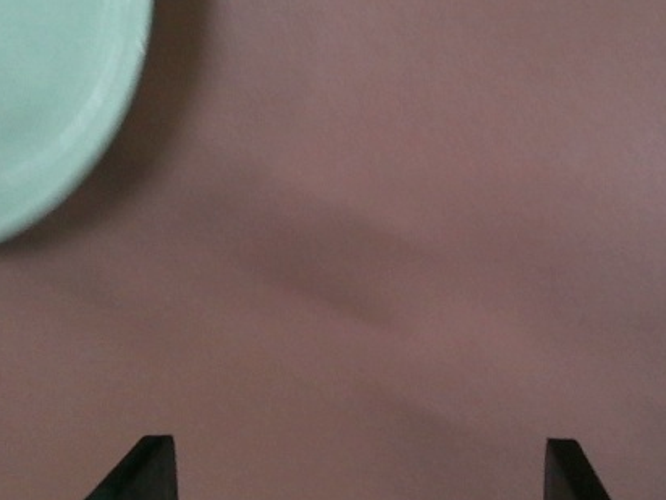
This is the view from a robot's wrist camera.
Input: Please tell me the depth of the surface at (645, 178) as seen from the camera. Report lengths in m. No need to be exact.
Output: The surface at (645, 178) sits about 0.21 metres away.
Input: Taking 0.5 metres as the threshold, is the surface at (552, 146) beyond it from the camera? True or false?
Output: False.
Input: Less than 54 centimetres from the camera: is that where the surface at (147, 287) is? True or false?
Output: True.
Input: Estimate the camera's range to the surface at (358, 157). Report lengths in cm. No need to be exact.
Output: Somewhere near 22 centimetres.
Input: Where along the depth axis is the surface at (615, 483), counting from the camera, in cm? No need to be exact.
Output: I'd estimate 24 centimetres.
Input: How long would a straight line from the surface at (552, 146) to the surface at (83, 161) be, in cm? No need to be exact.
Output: That's roughly 16 centimetres.
